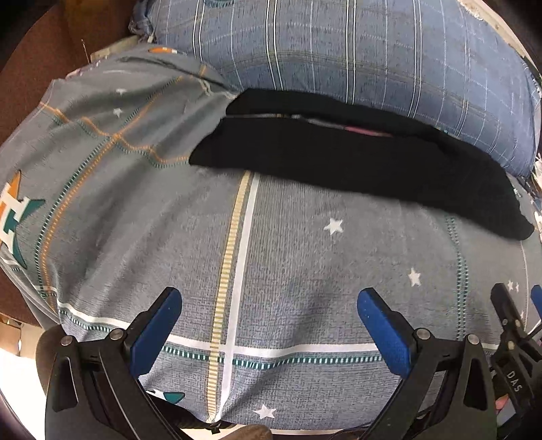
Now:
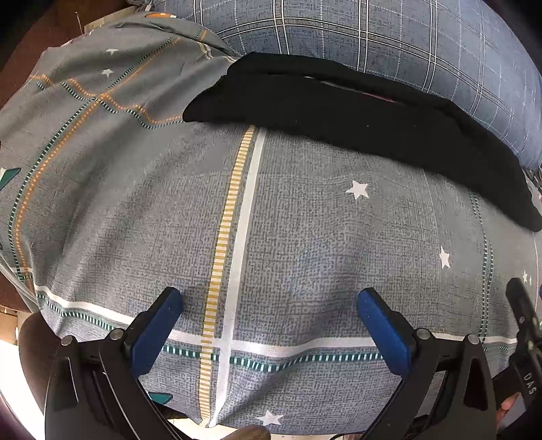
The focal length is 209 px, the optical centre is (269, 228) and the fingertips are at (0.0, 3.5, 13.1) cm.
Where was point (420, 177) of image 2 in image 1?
[395, 207]
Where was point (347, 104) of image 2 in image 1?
[331, 144]
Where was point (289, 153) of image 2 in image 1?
[279, 195]
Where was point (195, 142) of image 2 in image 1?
[201, 185]
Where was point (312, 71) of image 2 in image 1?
[303, 109]
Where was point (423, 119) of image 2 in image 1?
[403, 150]
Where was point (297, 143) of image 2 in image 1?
[286, 186]
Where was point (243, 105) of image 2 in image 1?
[240, 152]
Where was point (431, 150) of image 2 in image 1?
[407, 181]
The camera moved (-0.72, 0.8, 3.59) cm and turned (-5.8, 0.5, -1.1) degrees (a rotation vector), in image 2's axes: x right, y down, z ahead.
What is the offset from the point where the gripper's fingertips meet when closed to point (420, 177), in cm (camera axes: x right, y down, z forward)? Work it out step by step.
Same point in image 1: (395, 207)
Lens distortion: too large to triangulate
Depth: about 14.0 cm
Right of the camera: about 12.9 cm
Down from the camera: about -4.3 cm
Offset = (right, down, depth) - fingertips = (12.9, -4.3, 14.0) - (0.0, 3.5, 13.1) = (12.9, -7.8, 0.9) cm
Between the fingers? no
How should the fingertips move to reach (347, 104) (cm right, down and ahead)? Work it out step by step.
Same point in image 1: (331, 144)
Lens distortion: too large to triangulate
Depth: about 16.9 cm
Right of the camera: about 7.7 cm
Down from the camera: about -12.2 cm
Offset = (right, down, depth) - fingertips = (7.7, -12.2, 16.9) - (0.0, 3.5, 13.1) = (7.7, -15.7, 3.8) cm
Between the fingers? no
